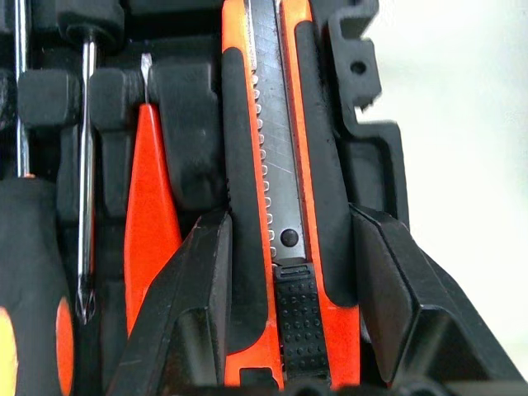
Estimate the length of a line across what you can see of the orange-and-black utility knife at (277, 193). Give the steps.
Real size: about 3.5 cm
Endpoints: (230, 194), (345, 193)
Size in the image = sqrt((345 - 230)^2 + (194 - 193)^2) = 115 px
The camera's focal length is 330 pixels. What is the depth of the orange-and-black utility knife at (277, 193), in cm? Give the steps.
Distance from the camera = focal length * real size / size in the image = 330 * 3.5 / 115 = 10.0 cm
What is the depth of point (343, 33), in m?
0.101
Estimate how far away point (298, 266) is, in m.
0.096
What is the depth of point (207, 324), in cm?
6.3
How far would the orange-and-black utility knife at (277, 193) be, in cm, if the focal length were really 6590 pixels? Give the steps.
Distance from the camera = focal length * real size / size in the image = 6590 * 3.5 / 115 = 200.6 cm
